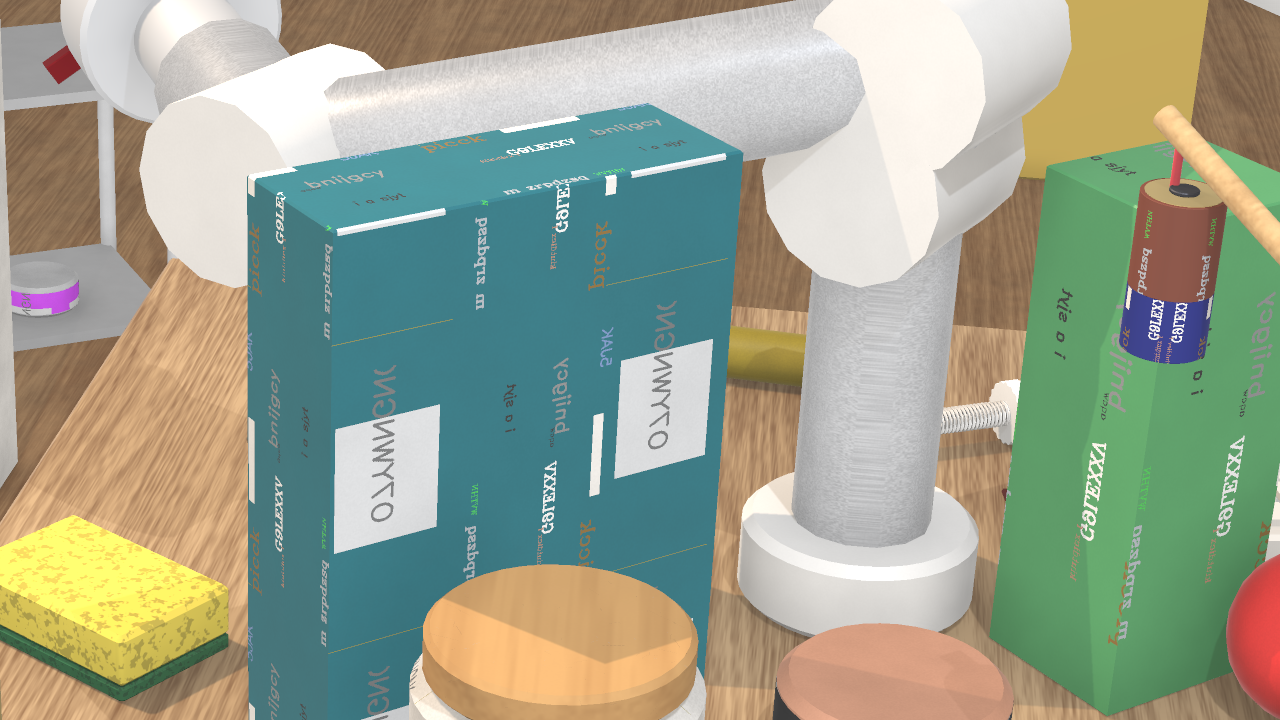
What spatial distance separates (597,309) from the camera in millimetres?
899

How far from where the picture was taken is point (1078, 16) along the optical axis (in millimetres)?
3574

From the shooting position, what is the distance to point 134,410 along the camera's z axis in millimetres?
1247

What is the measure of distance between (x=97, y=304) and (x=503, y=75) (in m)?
2.16

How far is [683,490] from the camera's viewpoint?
3.120ft

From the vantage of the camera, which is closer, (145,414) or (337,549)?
(337,549)

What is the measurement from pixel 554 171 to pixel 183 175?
7.66 inches

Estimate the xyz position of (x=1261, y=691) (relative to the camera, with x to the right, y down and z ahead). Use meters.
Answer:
(0.230, 0.122, 1.036)

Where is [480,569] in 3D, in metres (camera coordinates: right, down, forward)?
(-0.052, 0.068, 0.910)

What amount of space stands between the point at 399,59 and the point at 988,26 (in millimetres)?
3040

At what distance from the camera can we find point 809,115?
1012 millimetres

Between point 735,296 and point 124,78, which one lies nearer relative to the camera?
point 124,78

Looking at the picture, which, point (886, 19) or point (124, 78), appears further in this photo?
point (124, 78)

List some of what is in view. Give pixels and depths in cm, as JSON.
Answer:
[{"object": "battery", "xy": [1172, 271], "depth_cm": 82.5}]

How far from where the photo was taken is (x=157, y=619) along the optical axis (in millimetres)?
1027

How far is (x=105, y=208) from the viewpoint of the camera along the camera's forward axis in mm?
3243

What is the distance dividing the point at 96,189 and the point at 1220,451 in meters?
2.59

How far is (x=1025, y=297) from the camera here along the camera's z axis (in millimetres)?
3302
